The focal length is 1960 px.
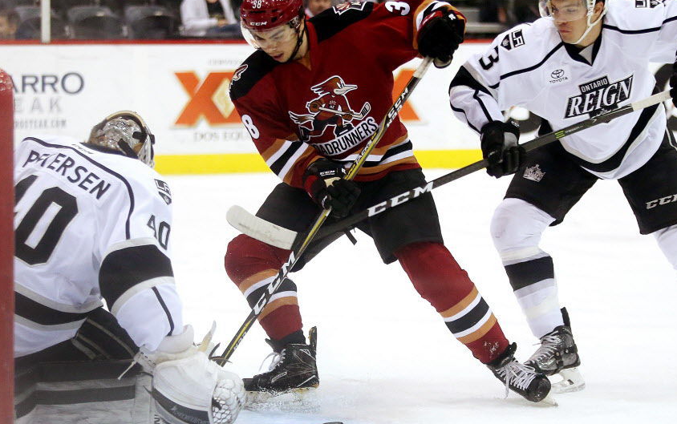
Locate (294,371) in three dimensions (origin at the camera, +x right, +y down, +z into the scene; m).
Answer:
(-0.11, 0.40, 4.95)

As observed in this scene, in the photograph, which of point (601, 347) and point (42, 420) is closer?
point (42, 420)

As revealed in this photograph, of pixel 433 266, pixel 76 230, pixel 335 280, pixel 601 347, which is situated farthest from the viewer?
pixel 335 280

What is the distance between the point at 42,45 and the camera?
11.6 m

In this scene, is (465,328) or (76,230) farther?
(465,328)

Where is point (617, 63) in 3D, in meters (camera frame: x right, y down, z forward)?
(0.73, -0.39, 5.13)

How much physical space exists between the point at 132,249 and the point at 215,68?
857 centimetres

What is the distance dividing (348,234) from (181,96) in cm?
700

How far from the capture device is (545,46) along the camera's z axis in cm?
512

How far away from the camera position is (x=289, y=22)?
4.71 metres

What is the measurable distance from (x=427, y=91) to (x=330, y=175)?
7613 millimetres

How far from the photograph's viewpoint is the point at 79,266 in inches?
145

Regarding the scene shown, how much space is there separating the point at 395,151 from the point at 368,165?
98 mm

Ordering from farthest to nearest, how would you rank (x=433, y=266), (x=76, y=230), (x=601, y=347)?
(x=601, y=347) > (x=433, y=266) > (x=76, y=230)

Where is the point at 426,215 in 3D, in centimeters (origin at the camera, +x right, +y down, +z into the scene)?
(22, 1, 492)

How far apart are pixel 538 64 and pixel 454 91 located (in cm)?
24

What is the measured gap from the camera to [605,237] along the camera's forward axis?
353 inches

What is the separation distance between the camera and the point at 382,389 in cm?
517

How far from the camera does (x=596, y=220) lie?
31.8 ft

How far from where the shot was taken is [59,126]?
38.3ft

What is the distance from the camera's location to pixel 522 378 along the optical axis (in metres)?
4.79

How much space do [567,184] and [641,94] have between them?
0.32m

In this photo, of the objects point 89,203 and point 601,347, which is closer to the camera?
point 89,203
